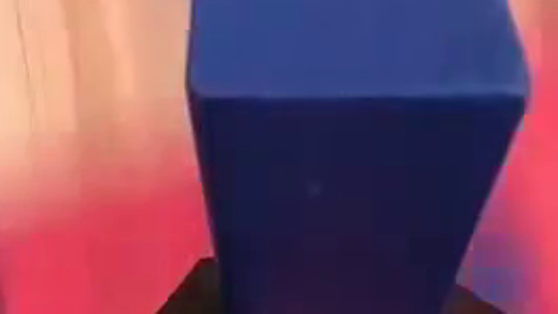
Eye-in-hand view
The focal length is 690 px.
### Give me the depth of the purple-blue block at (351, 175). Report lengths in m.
0.059

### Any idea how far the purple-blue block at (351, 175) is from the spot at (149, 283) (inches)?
6.3

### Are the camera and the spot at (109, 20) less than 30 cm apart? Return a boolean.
True

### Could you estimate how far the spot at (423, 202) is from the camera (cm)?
6.2

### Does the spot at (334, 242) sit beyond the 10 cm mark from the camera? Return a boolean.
False

